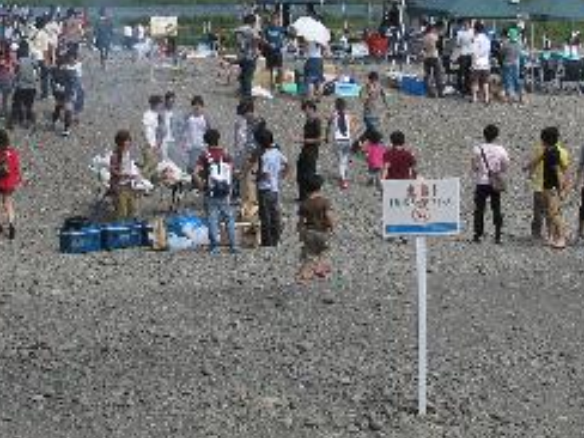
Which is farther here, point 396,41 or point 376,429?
point 396,41

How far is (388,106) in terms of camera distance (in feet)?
97.5

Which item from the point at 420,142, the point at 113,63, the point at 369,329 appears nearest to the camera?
the point at 369,329

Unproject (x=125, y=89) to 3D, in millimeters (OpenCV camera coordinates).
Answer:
(-3431, -2666, 30648)

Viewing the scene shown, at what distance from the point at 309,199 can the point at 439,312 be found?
6.20 ft

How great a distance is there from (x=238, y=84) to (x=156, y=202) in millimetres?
11782

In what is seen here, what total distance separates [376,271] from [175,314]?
9.88 ft

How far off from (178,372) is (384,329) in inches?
84.0

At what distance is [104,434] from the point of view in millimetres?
9272

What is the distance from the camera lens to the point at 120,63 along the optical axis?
3667 cm

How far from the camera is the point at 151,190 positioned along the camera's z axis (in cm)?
1944

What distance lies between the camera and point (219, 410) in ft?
32.3

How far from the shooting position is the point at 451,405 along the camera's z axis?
1021 centimetres

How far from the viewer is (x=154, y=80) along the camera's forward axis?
3324cm

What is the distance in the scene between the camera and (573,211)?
20.0 meters

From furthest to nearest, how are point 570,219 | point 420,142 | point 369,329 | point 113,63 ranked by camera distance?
point 113,63, point 420,142, point 570,219, point 369,329

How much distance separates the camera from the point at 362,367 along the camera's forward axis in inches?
433

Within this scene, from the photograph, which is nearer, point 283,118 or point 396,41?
point 283,118

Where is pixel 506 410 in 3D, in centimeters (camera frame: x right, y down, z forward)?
(143, 128, 1023)

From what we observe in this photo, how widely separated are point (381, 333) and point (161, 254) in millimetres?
4776

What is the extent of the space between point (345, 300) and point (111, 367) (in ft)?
9.74

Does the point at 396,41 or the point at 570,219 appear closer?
the point at 570,219

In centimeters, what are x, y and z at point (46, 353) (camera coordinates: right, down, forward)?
(-181, 99, 1097)
